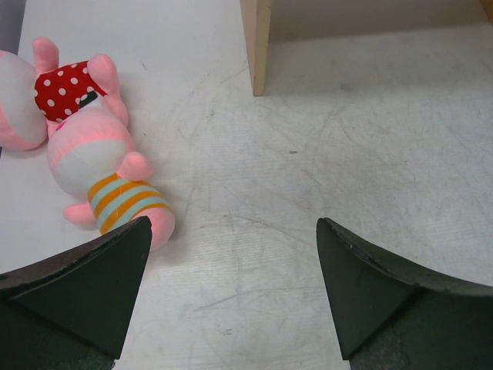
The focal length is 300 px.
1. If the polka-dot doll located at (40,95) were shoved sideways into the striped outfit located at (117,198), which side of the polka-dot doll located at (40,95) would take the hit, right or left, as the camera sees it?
right
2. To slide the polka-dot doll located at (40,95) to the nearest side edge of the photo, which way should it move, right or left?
left
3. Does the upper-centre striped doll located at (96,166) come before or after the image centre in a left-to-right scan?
before
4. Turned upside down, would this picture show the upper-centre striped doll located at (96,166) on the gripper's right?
yes
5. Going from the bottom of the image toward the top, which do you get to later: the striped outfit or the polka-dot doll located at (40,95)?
the polka-dot doll
